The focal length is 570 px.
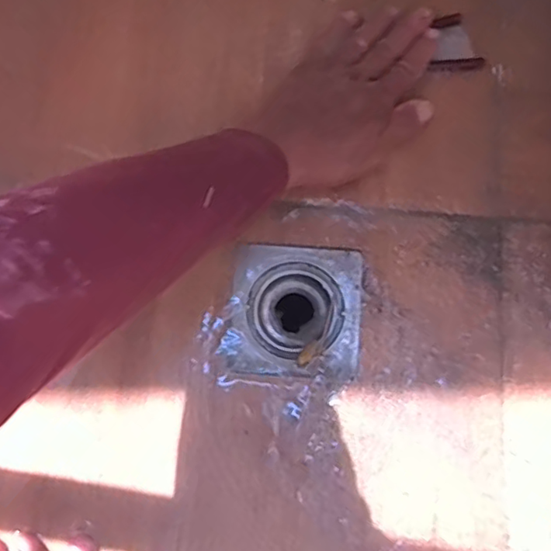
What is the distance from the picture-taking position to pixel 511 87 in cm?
46.6

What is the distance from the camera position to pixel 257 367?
42.0 centimetres

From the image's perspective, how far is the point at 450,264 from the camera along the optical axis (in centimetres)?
43.9

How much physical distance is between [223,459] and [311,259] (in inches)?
6.33

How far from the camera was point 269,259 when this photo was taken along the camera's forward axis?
43.9 centimetres

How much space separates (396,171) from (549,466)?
0.802 ft

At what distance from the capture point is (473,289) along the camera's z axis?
1.427 ft

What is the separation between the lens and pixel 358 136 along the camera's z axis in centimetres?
41.3

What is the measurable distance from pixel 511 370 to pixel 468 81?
234mm

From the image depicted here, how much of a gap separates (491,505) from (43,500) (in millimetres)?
315

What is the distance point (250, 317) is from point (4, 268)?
0.224m

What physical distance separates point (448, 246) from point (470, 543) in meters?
0.215

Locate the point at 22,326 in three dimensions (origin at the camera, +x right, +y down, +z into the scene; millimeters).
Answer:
(-104, 21, 234)

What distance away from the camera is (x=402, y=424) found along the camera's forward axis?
412mm

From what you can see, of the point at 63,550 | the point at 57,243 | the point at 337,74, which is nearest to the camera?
the point at 57,243

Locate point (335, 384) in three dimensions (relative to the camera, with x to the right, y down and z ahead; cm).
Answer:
(4.4, 8.0, 41.7)

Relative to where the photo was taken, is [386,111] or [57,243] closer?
[57,243]

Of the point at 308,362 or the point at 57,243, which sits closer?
the point at 57,243

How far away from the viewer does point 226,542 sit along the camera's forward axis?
38.9 centimetres

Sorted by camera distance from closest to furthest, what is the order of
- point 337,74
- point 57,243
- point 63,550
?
point 57,243, point 63,550, point 337,74

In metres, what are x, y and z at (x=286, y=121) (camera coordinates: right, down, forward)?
(0.008, -0.107, 0.394)

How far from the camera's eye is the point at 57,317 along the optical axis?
24.5 centimetres
